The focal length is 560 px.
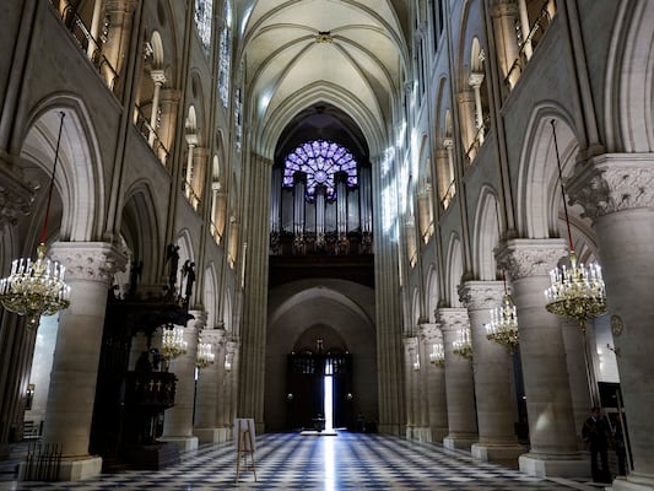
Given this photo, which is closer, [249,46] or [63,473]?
[63,473]

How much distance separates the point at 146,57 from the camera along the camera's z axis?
579 inches

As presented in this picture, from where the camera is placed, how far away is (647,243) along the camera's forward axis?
6.79m

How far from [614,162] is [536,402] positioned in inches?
188

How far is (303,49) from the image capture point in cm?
2915

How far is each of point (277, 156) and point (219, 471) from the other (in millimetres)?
28028

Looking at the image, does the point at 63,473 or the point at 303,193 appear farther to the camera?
the point at 303,193

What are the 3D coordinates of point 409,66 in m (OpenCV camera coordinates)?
(3.53, -7.68, 24.04)

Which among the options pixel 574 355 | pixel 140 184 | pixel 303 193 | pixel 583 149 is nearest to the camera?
pixel 583 149

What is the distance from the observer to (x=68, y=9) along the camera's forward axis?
10.5 m

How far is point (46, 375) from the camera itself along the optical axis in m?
22.9

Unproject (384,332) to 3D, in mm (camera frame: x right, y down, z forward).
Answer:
(2933, 4411, 28483)

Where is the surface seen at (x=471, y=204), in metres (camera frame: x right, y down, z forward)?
(3.63, -1.03, 14.07)

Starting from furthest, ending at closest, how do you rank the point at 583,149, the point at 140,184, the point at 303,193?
the point at 303,193 → the point at 140,184 → the point at 583,149

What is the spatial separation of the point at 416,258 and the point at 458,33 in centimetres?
960

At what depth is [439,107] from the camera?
60.2ft

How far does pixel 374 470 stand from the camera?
10456mm

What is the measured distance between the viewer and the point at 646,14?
265 inches

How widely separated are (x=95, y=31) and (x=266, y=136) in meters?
20.7

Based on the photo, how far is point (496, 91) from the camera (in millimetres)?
11875

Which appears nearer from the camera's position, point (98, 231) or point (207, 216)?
point (98, 231)

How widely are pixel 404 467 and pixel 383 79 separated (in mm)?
23050

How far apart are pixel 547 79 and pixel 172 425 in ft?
41.7
